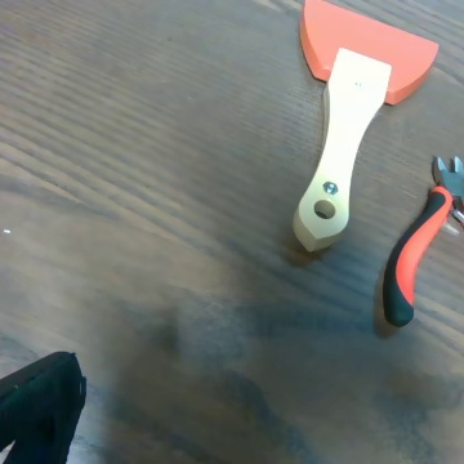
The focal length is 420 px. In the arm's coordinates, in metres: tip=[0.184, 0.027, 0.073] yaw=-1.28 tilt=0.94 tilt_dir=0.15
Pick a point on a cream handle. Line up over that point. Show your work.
Cream handle: pixel (360, 75)
Where the gripper would land: (246, 410)
Gap right in the picture ~ 0.054 m
Gap up in the picture ~ 0.179 m
Picture right, in the arm's axes = (cos(yaw), sin(yaw)) = (cos(-1.28), sin(-1.28)) = (0.287, -0.958)
Picture up, in the arm's axes = (-sin(yaw), cos(yaw)) = (0.958, 0.287)
Move = gap right * picture right + gap up * picture up = 0.054 * (0.287, -0.958) + 0.179 * (0.958, 0.287) = (0.187, 0.000) m
Target = tip + move = (0.184, 0.027) + (0.187, 0.000) = (0.371, 0.027) m
Distance to move = sqrt(0.187**2 + 0.000**2) = 0.187 m
Already lined up (within 0.02 m)? 0.187 >= 0.02, so no
